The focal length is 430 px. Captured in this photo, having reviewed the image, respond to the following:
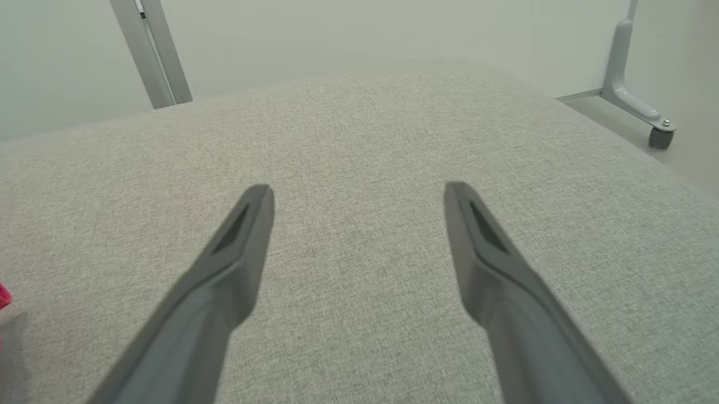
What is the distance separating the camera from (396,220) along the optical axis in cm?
28.6

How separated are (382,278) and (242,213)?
167 millimetres

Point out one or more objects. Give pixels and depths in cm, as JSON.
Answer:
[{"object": "castor", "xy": [659, 135], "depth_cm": 95.1}]

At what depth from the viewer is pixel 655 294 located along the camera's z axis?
23.8cm

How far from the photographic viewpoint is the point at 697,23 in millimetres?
1553

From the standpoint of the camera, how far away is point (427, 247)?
26.7 centimetres

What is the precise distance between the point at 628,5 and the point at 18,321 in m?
1.184

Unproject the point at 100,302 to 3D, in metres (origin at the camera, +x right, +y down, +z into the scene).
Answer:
(-0.150, 0.059, 0.245)

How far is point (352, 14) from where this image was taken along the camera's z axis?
785 mm

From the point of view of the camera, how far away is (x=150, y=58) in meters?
0.724

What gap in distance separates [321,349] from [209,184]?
167 mm

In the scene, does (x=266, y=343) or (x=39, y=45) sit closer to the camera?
(x=266, y=343)

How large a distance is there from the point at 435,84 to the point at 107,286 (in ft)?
1.178

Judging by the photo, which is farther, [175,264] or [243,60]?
[243,60]

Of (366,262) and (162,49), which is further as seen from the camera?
(162,49)

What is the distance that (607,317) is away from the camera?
229 mm

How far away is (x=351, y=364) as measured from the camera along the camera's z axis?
0.711 ft

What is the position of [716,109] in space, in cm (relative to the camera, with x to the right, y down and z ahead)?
(90.9, -23.3, 107.9)
